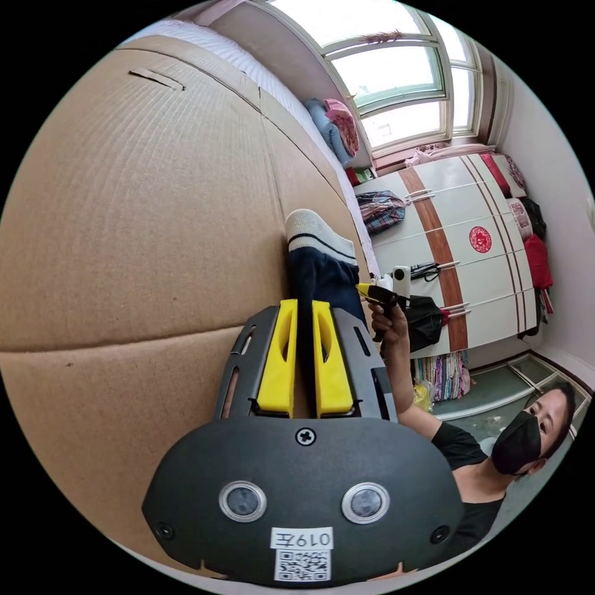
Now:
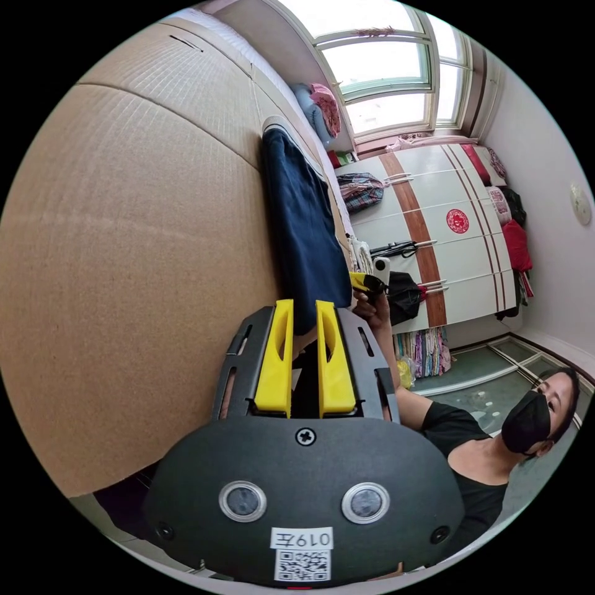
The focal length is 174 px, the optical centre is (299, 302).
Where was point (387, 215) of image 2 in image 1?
[409, 235]
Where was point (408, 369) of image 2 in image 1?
[427, 393]
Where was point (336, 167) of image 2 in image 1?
[355, 185]
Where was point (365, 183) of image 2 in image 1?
[386, 202]
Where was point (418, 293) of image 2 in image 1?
[440, 317]
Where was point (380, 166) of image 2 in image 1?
[400, 183]
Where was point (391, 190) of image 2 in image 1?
[412, 208]
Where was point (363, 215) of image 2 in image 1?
[385, 237]
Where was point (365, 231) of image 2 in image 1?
[387, 253]
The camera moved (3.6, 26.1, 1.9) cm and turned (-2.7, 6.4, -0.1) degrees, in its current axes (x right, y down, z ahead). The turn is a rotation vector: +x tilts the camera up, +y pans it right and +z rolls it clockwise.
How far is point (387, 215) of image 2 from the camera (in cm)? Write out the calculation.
Match in image 1: (409, 235)
Lens distortion: too large to triangulate
Depth ~ 244.5 cm
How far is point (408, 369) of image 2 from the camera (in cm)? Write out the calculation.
Match in image 1: (427, 393)
Lens distortion: too large to triangulate
Depth ~ 223.2 cm
